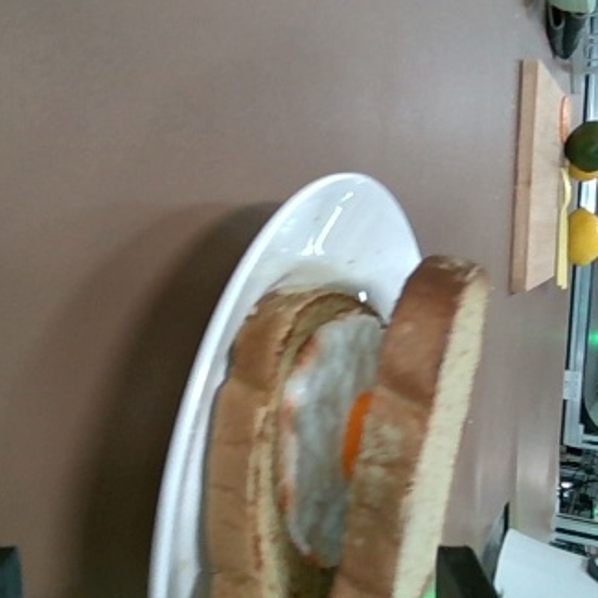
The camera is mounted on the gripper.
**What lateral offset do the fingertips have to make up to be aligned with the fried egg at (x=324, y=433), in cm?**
2.7 right

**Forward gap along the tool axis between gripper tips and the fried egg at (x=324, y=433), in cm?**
7.5

